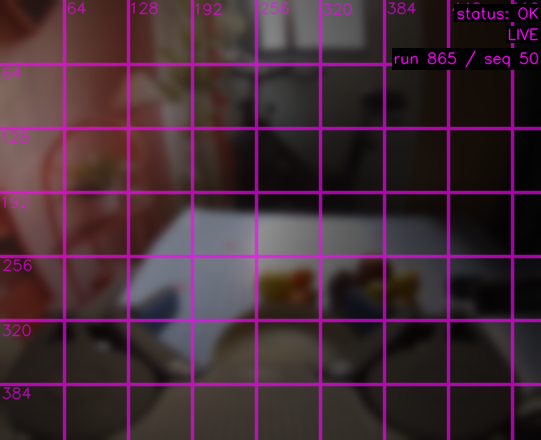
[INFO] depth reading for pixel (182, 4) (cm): 77.9
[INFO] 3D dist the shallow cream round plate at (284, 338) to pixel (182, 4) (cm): 119.2
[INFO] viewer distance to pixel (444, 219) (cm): 65.4
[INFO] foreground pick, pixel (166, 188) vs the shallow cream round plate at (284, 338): shallow cream round plate at (284, 338)
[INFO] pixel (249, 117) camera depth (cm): 127.8
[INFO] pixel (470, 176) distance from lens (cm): 63.4
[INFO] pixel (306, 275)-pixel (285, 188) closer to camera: pixel (306, 275)
